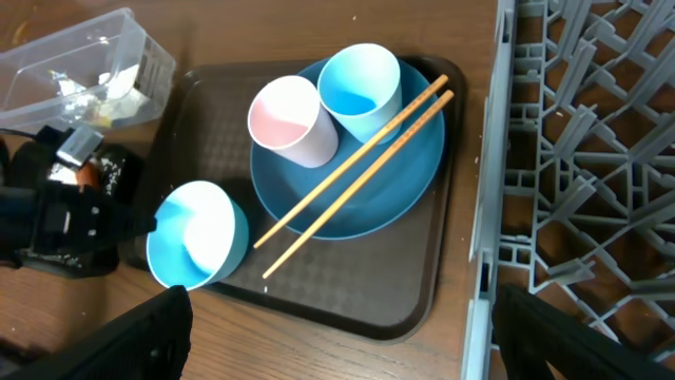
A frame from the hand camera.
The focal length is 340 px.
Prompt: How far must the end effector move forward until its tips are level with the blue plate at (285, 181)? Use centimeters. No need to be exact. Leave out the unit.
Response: 28

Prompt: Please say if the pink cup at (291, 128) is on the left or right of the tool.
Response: left

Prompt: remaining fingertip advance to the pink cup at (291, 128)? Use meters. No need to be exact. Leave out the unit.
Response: 0.30

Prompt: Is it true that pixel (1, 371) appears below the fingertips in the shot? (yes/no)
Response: Yes.

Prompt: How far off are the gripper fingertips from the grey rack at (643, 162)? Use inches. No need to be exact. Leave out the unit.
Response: 12

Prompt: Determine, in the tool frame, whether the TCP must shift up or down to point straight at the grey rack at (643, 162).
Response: down

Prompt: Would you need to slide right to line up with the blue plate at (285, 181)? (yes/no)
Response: No.

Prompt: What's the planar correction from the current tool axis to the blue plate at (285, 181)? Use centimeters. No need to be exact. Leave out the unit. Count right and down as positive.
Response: [-6, 8]

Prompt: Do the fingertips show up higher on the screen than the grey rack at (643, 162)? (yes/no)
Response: No.

